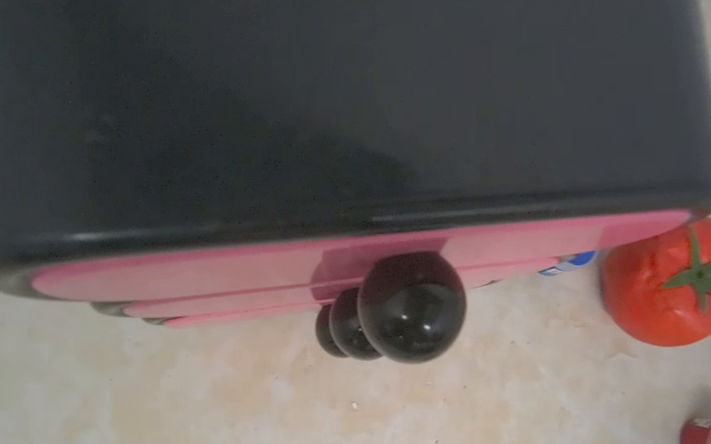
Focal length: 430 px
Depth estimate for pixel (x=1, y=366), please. The camera is 0.219 m from pixel (x=1, y=366).
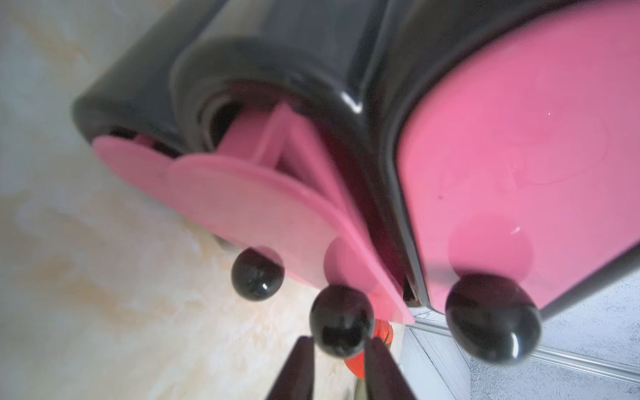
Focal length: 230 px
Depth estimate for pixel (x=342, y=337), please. The camera is 0.098 m from pixel (x=342, y=337).
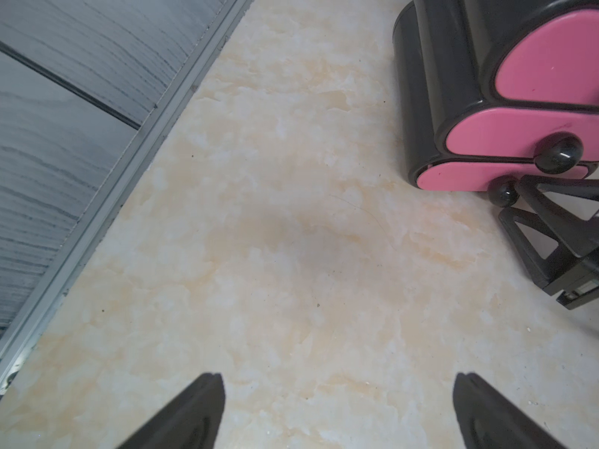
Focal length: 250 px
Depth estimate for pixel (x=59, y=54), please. The camera is 0.250 m from pixel (x=59, y=54).
